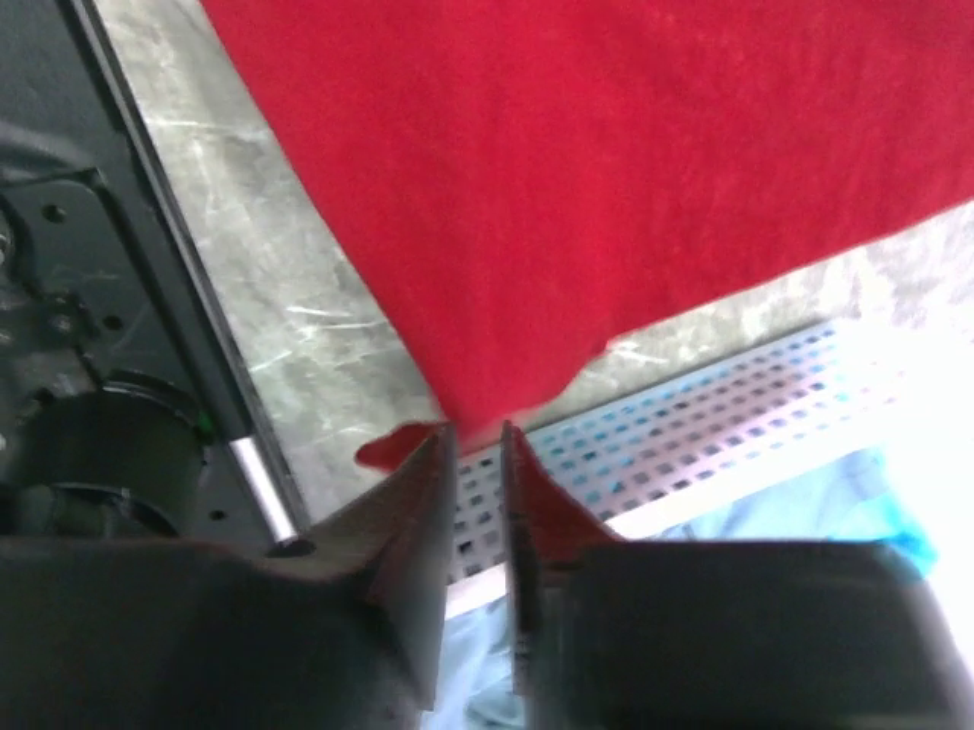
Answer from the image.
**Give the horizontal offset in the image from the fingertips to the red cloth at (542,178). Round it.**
right by 2 centimeters

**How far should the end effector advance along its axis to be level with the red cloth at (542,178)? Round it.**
13 centimeters

